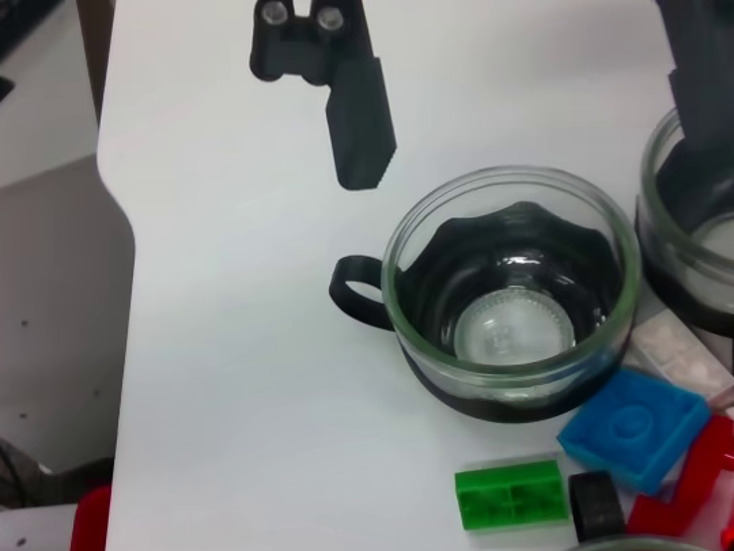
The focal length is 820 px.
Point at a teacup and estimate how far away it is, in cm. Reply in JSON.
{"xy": [509, 293], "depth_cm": 30.0}
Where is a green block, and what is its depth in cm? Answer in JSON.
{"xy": [509, 493], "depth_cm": 25.5}
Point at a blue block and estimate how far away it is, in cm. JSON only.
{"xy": [634, 429], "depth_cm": 25.6}
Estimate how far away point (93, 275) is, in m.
0.839
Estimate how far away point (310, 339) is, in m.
0.316
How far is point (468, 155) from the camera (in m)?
0.338
